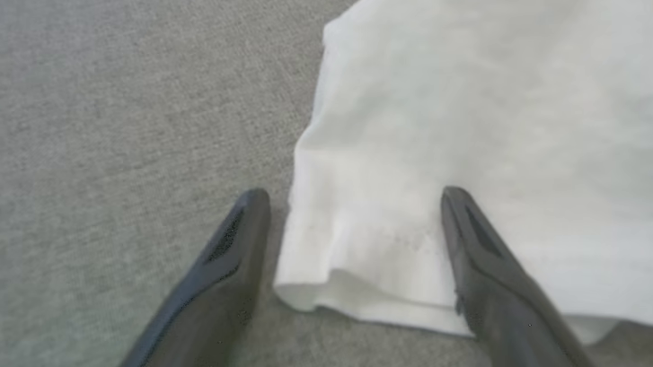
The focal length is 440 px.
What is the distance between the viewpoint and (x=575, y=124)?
9.6 centimetres

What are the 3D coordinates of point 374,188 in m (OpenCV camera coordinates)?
(0.011, 0.001, 0.104)

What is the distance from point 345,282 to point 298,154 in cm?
3.3

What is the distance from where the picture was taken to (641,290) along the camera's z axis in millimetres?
84

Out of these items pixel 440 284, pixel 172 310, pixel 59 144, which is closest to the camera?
pixel 172 310

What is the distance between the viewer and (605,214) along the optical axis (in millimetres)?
92

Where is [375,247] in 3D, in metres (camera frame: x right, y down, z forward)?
(0.011, 0.014, 0.096)

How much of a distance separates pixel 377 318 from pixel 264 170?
1.81 inches

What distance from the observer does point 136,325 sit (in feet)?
0.299

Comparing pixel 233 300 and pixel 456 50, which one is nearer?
pixel 233 300

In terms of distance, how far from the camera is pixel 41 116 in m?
0.122

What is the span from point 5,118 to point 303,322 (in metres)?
0.098

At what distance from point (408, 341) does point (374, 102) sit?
54 millimetres

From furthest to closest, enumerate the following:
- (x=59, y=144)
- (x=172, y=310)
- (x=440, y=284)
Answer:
(x=59, y=144) → (x=440, y=284) → (x=172, y=310)

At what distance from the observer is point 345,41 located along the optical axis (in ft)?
0.357

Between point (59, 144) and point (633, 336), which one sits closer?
point (633, 336)

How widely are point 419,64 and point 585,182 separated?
46mm

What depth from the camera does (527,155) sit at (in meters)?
0.100

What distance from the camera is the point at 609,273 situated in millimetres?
88

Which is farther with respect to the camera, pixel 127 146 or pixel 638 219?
pixel 127 146

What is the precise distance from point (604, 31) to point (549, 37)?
0.038 feet

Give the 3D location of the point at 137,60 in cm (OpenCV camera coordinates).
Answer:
(-5.7, -3.7, 13.5)

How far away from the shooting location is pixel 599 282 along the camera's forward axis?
8.8cm
